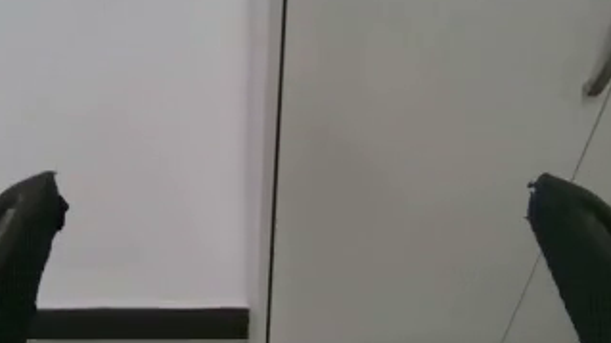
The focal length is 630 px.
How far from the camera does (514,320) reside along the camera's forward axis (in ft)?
2.25

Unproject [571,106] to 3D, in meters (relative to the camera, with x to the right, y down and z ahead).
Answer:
(0.214, -0.052, 0.534)

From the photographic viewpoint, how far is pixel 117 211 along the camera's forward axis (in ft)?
2.98

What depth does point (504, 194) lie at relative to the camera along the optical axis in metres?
0.58

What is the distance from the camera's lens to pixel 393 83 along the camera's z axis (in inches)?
19.62

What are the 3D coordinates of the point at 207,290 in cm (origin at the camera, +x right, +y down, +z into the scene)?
(-16.5, 19.8, 102.1)

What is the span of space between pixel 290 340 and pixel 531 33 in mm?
382

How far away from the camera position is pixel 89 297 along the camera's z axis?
3.292ft

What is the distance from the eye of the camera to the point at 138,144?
84.9 cm

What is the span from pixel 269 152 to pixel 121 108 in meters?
0.38

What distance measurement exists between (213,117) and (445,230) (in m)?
0.37

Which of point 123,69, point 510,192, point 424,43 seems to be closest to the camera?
point 424,43

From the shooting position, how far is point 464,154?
549 mm

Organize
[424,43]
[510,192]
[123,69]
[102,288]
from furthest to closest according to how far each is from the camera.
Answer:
[102,288]
[123,69]
[510,192]
[424,43]

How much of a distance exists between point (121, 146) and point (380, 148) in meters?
0.45

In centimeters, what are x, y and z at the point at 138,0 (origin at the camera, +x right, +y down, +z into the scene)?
(-20.0, -20.2, 74.3)

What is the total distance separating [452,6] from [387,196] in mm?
172

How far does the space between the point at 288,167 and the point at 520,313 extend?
324 millimetres

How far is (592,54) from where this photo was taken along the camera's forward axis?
0.51 metres

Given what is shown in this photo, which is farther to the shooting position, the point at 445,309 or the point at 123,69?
the point at 123,69

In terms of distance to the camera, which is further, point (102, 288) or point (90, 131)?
point (102, 288)

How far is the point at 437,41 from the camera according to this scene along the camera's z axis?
48.4 cm

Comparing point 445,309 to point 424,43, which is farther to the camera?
point 445,309
